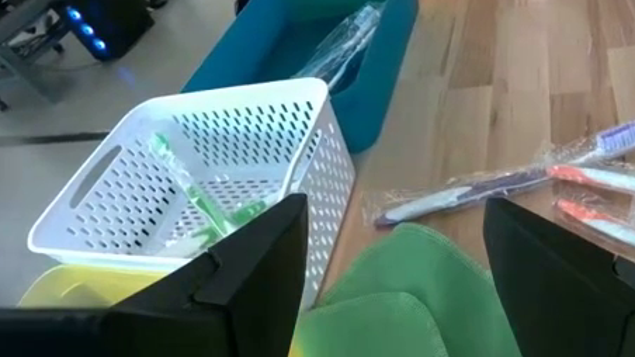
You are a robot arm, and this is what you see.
Left/right offset of the green cloth @ (405, 332) with respect to the end effector?
right by 1.3 cm

In image terms, is the white basket @ (257, 131) left of the end effector?
yes

Report the distance the green cloth @ (405, 332) lies ahead of the fingertips along the gripper's heading.
10.1 cm

